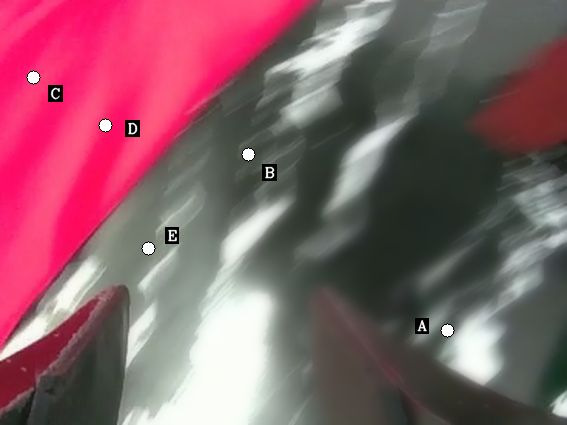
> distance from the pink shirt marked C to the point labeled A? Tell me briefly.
Straight line: 0.243 meters.
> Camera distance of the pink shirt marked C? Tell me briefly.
Around 0.296 meters.
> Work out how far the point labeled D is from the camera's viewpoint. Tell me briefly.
I'd estimate 0.299 meters.
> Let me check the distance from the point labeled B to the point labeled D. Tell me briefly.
0.074 meters or so.
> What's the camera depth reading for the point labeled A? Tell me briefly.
0.305 meters from the camera.
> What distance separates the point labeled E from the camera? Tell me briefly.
Maybe 0.310 meters.
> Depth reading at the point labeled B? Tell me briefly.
That's 0.306 meters.
